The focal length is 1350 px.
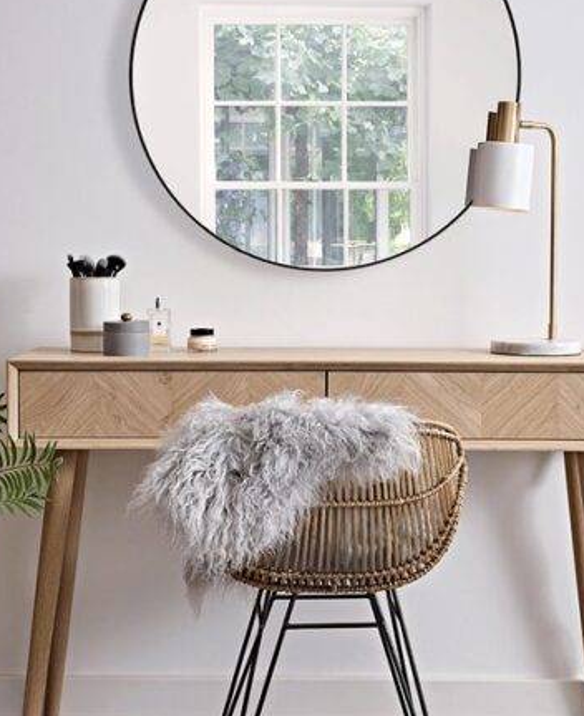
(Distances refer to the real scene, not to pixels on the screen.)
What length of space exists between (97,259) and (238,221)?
0.33 metres

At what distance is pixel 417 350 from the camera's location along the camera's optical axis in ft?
9.88

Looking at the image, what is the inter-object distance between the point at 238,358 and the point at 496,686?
1.01 m

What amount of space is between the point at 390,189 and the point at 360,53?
31 cm

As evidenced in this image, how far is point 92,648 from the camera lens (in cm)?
311

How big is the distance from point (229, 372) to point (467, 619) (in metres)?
0.88

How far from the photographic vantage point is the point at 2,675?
3.12 meters

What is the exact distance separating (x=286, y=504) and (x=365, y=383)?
48 centimetres

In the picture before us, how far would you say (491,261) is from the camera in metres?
3.07

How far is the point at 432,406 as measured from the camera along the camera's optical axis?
270cm

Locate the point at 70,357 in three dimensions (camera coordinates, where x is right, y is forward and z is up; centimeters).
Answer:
(-45, 276, 0)

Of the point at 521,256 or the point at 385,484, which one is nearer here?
the point at 385,484

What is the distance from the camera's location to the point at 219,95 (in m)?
3.05

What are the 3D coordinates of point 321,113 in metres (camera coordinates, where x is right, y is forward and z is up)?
(0.07, 3.07, 0.55)

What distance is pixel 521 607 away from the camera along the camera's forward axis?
3098 mm

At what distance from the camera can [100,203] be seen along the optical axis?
121 inches

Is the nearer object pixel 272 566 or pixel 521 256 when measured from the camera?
pixel 272 566

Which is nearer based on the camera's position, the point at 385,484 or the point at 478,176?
the point at 385,484

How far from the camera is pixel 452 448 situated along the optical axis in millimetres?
2441

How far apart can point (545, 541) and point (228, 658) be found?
2.57 feet

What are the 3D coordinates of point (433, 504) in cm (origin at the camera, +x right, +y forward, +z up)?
(26, 243, -27)
